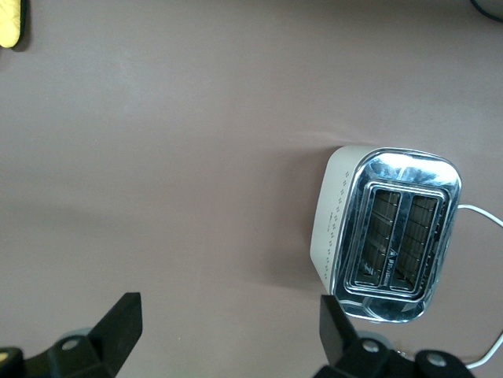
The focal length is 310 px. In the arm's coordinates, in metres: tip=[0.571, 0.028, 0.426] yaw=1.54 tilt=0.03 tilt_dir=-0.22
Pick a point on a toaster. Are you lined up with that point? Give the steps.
Toaster: pixel (388, 201)
Where the gripper would land: (246, 189)
Offset right in the picture ≈ 0.202 m
Offset up in the picture ≈ 0.005 m (measured parallel to the ground, though from here the point appears below the landing spot)
Picture right, in the arm's axes = (cos(yaw), sin(yaw)) = (cos(1.54), sin(1.54)) = (0.031, 1.000)
Picture up, in the arm's axes = (-sin(yaw), cos(yaw)) = (-1.000, 0.031)
Move = offset right · picture right + offset up · picture up = 0.202 · (0.031, 1.000) + 0.005 · (-1.000, 0.031) = (0.001, 0.202) m
Target = tip + move = (0.571, 0.028) + (0.001, 0.202) = (0.572, 0.230) m
Length of the move = √(0.001² + 0.202²) = 0.202 m
Lined up (within 0.02 m)? 0.202 ≥ 0.02, so no
